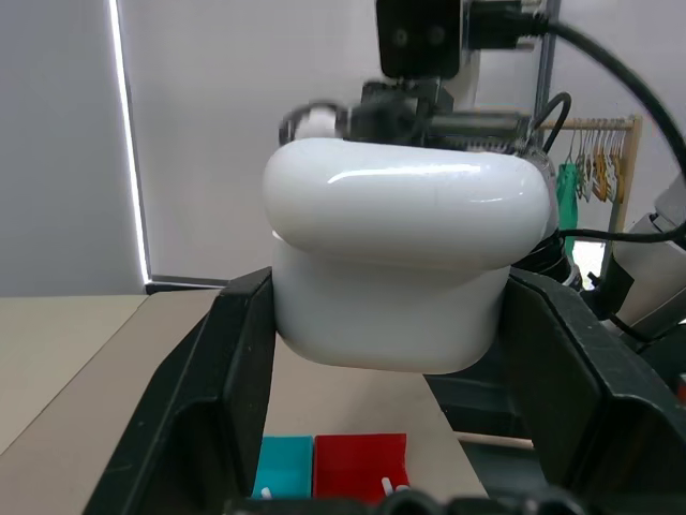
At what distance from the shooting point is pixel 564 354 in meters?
0.068

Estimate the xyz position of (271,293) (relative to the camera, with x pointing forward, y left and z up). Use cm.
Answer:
(9.4, 1.6, -0.8)

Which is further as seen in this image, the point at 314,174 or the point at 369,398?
the point at 369,398

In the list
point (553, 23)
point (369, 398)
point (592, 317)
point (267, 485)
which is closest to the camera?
point (592, 317)

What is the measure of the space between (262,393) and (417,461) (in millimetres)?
307

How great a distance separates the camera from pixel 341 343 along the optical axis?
0.092m

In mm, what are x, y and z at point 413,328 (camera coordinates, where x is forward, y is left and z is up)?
(90, -14, -15)

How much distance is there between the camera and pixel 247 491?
7.0 centimetres

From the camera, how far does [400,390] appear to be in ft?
1.473

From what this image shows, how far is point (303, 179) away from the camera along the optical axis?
75mm

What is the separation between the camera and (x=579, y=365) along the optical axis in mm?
64

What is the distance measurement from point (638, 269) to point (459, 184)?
29.8 cm

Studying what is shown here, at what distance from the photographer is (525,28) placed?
0.175 metres

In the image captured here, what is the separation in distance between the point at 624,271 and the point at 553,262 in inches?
2.04

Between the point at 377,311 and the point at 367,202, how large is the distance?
0.087 ft

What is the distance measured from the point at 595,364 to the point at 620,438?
0.037 feet

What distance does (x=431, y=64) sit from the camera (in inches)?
7.32

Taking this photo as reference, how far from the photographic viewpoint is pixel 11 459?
35.6 cm

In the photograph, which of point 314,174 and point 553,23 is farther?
point 553,23

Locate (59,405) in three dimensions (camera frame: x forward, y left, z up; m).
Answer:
(0.431, 0.297, -0.151)

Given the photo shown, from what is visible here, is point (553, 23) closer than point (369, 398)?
Yes

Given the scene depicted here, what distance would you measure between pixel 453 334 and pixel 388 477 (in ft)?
0.904

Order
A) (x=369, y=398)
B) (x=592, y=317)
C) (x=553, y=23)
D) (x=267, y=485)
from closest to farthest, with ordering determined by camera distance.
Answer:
(x=592, y=317)
(x=553, y=23)
(x=267, y=485)
(x=369, y=398)
